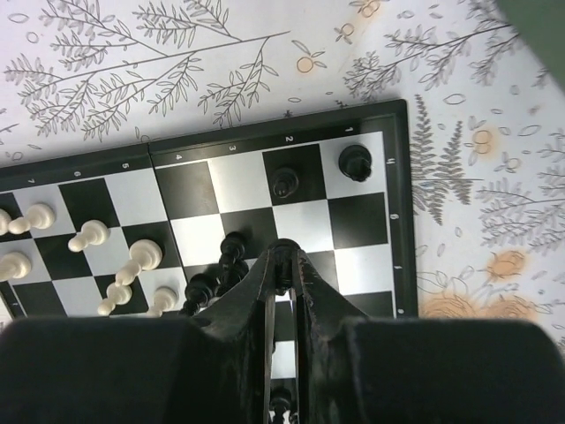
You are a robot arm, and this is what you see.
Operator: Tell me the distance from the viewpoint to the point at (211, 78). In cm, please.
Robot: Close to 19.3 cm.
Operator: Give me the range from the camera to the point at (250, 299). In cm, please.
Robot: Estimated at 9.2 cm.
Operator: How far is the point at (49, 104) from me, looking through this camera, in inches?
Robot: 8.2 in.
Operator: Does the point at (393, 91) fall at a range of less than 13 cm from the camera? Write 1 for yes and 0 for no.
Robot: 0
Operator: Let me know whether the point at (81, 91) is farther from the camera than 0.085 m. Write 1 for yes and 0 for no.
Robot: 1
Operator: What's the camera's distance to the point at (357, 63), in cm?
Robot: Looks like 18.4 cm.
